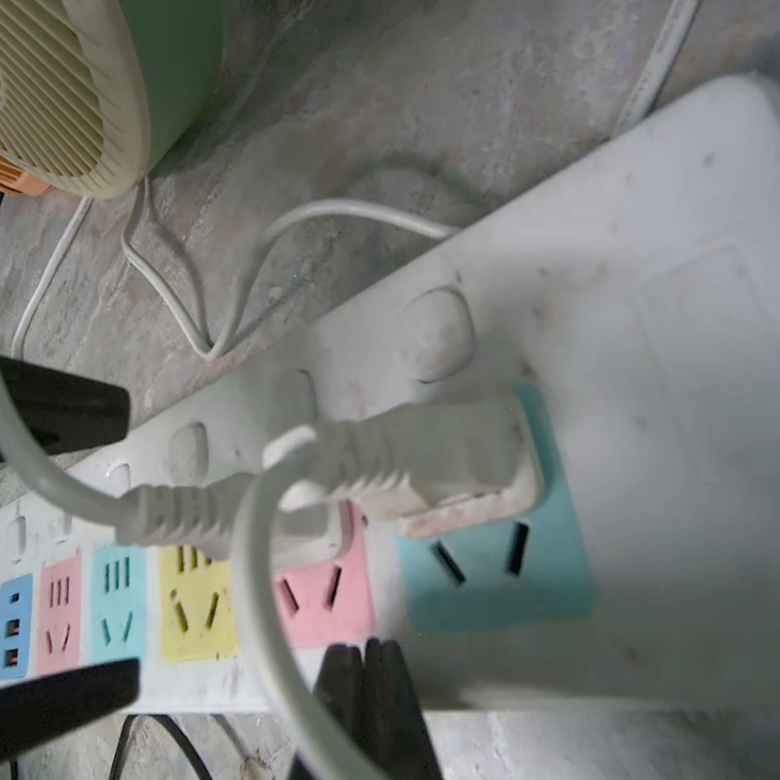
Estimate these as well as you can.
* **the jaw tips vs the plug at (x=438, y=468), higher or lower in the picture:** Lower.
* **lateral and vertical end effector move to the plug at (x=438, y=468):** Right 13 mm and up 34 mm.
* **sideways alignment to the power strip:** Right 56 mm.
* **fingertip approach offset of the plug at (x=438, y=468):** 9 mm.
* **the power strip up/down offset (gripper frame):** Up 34 mm.
